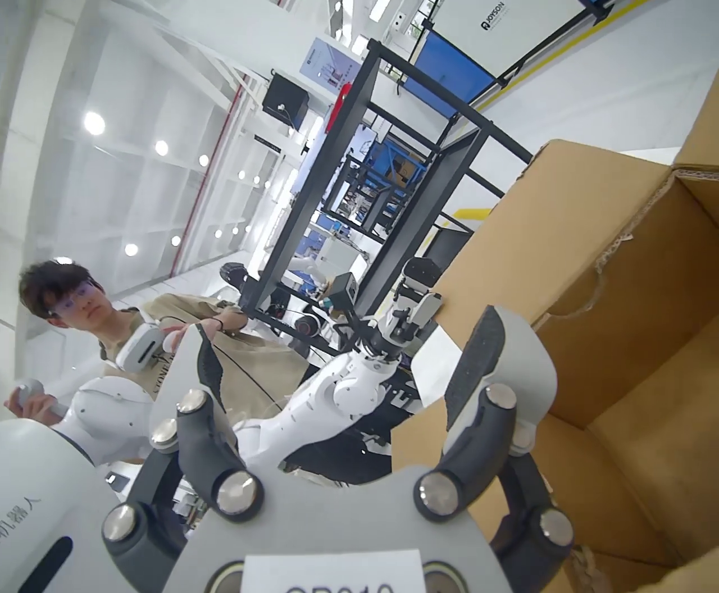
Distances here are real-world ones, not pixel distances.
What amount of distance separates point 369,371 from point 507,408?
1.205ft

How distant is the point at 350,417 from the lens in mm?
504

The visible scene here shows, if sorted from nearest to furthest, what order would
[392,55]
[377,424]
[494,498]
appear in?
[494,498]
[392,55]
[377,424]

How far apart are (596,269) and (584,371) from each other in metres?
0.12

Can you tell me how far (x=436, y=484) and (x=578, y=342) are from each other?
27.6cm

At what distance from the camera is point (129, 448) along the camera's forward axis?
1.499 ft

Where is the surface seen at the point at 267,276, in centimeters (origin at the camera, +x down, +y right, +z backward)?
(-6.5, -23.2, -80.6)

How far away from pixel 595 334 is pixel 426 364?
0.45 meters

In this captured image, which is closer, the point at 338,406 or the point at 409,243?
the point at 338,406

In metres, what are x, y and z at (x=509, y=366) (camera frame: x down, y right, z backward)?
(0.020, 0.049, -0.080)

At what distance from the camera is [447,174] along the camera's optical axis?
772mm

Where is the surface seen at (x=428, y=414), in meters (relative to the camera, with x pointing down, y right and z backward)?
(0.129, 0.092, -0.303)

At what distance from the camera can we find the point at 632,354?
249 mm

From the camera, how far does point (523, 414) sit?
0.255 ft

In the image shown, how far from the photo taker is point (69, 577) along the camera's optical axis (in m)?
0.24

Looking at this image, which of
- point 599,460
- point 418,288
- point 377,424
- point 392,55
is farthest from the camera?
point 377,424

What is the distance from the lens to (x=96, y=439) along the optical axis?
423 millimetres

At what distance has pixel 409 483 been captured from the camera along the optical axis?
2.43 inches

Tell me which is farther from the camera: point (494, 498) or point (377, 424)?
point (377, 424)

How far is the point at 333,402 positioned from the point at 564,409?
341 mm

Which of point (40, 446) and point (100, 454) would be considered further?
point (100, 454)

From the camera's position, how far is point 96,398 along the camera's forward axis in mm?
433

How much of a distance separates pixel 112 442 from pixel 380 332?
0.47 meters
